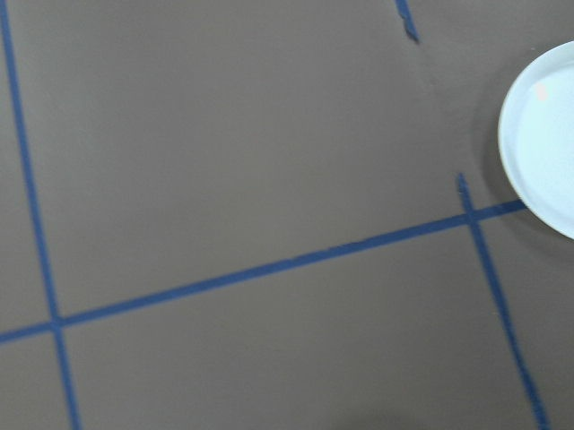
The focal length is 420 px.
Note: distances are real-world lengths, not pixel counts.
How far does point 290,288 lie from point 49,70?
36.1 centimetres

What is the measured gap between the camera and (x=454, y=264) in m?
0.384

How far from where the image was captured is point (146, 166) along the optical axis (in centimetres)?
43.7

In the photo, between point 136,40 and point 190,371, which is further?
point 136,40

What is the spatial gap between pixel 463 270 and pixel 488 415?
0.419 feet

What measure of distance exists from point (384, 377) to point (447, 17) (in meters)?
0.353

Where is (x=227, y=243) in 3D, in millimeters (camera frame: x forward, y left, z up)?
(417, 60, -26)

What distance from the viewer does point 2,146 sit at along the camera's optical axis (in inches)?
18.21

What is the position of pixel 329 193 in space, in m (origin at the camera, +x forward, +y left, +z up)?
(0.407, -0.042, 0.022)

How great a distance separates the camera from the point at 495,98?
15.60 inches

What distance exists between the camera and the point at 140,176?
17.18 inches

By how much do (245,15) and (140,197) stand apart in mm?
221

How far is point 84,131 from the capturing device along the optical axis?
1.476 ft

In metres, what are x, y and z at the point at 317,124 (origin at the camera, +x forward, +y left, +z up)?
(0.416, -0.031, 0.092)

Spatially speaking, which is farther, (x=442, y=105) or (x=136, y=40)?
(x=136, y=40)

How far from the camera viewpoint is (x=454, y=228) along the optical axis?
388 mm

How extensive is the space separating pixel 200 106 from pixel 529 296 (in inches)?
14.40

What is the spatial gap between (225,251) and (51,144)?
0.230 meters

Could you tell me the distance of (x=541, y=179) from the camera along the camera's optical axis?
0.378 metres

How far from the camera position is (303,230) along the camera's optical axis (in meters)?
0.407

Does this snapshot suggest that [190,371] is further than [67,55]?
No
